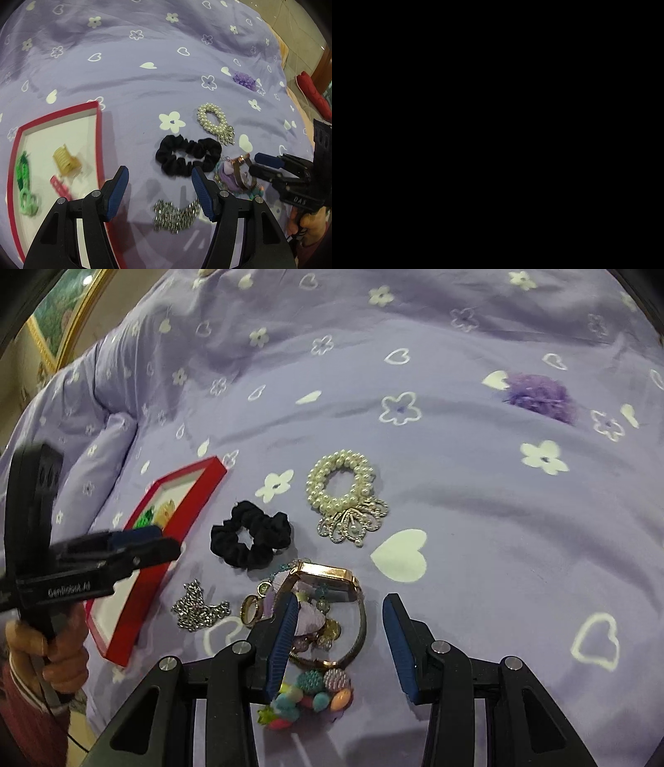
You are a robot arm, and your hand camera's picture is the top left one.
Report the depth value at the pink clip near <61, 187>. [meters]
I'd say 0.124 meters.
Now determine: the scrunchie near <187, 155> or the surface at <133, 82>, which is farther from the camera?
The surface at <133, 82>.
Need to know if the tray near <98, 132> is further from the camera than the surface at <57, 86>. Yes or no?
no
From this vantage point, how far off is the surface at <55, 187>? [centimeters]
Around 12.2 centimeters.
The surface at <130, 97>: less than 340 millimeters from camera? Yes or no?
yes
